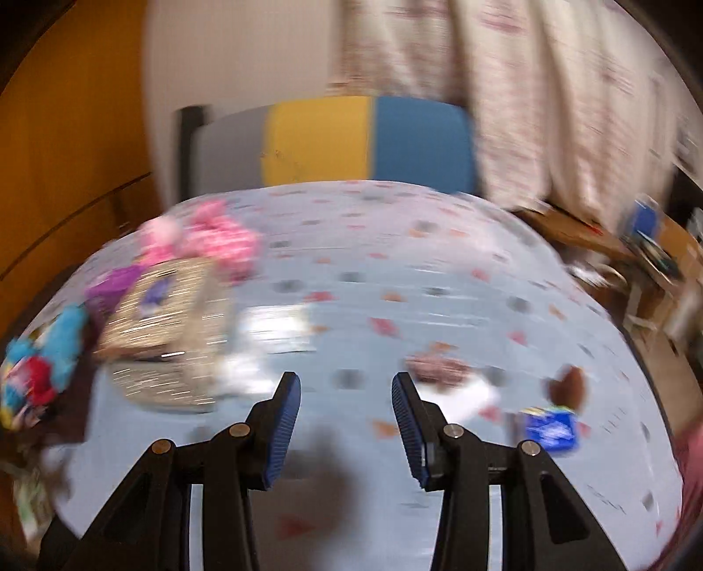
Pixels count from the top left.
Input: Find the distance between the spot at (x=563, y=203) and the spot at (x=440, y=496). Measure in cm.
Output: 114.9 cm.
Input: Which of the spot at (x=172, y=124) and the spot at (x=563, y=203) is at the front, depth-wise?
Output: The spot at (x=563, y=203).
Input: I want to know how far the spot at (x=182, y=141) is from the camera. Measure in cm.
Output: 92.6 cm.
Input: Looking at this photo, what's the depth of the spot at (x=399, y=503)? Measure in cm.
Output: 18.6 cm.
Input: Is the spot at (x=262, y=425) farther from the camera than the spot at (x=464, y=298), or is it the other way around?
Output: The spot at (x=464, y=298).
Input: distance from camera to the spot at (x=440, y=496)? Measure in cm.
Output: 18.7 cm.
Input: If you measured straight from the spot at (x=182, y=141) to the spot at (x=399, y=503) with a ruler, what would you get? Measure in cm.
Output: 145.7 cm.
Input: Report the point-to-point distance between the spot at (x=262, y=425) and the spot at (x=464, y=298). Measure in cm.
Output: 38.8 cm.
